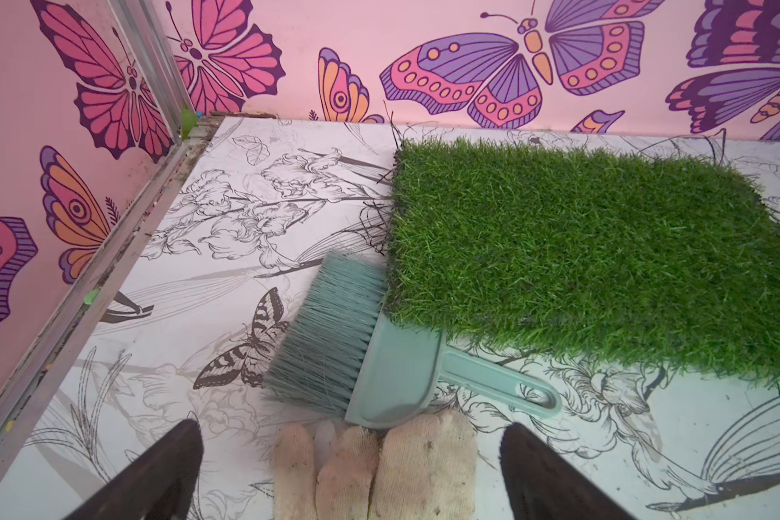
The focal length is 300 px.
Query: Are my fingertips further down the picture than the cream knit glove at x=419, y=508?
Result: no
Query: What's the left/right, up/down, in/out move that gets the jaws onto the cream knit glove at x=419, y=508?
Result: right by 3.6 centimeters, down by 9.3 centimeters, forward by 2.8 centimeters
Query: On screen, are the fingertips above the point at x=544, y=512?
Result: yes
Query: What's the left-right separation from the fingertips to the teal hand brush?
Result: right by 0.5 centimeters
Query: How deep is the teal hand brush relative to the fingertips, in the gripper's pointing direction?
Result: approx. 10.1 centimeters
